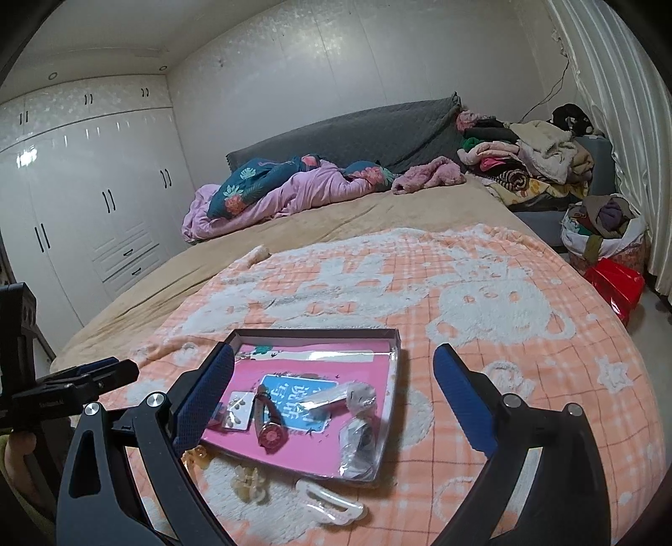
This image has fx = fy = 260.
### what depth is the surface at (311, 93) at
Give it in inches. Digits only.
74.6

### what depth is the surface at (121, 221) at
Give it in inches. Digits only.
69.1

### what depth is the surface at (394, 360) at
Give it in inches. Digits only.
13.9

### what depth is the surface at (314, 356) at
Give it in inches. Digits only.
15.8

